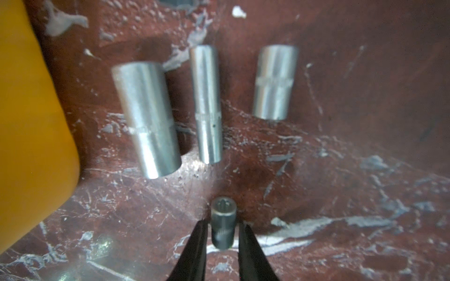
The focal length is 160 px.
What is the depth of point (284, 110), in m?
0.062
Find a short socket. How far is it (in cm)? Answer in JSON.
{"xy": [224, 208], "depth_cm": 8.6}
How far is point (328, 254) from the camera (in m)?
0.095
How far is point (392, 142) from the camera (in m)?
0.069
